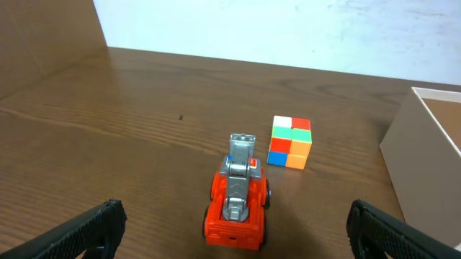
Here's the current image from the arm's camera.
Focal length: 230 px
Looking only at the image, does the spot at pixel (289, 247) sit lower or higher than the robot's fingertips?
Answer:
lower
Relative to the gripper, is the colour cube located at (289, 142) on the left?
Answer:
nope
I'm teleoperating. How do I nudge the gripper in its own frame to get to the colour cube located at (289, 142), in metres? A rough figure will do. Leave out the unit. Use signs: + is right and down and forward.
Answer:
(0.07, 0.07, 0.19)
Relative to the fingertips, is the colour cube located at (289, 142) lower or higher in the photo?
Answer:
higher
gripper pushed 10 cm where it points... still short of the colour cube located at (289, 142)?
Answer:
yep
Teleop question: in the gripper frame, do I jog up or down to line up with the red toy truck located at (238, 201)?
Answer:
down
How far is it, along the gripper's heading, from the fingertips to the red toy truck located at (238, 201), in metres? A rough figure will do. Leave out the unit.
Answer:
0.09
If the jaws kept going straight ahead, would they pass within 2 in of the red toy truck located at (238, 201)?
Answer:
nope
